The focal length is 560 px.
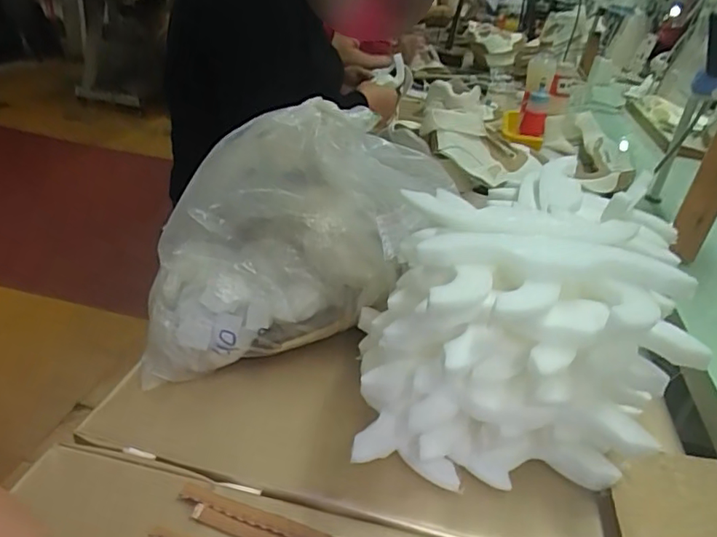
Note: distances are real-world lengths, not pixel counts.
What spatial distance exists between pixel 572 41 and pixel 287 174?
1290mm

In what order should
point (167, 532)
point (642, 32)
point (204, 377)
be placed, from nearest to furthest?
point (167, 532) → point (204, 377) → point (642, 32)

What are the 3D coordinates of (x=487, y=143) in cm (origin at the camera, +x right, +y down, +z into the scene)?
(18.8, -18.2, 83.2)

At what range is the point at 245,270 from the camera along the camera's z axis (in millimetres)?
537

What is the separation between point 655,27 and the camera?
173.4 cm

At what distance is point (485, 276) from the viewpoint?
432 mm

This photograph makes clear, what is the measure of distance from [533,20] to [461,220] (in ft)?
5.499

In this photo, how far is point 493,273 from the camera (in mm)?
434

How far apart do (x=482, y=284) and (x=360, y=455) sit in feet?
0.521

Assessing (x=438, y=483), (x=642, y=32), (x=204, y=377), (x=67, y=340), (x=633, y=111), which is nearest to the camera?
(x=438, y=483)

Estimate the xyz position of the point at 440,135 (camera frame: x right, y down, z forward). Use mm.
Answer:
(115, -187, 799)

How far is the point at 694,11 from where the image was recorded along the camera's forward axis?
1385mm

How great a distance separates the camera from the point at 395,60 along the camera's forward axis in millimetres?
1151

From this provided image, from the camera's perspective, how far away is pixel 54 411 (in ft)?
4.857

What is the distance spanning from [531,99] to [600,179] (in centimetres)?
24.4

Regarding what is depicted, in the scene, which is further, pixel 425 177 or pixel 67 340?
pixel 67 340

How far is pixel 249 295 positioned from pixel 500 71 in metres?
1.337

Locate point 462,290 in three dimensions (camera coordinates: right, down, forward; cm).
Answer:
(7.4, 1.6, 40.2)

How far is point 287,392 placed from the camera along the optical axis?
53.5 centimetres

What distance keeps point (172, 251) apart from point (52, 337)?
1.314 meters

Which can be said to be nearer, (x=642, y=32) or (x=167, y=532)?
(x=167, y=532)

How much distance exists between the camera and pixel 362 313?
1.926ft

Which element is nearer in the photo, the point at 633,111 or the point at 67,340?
the point at 633,111
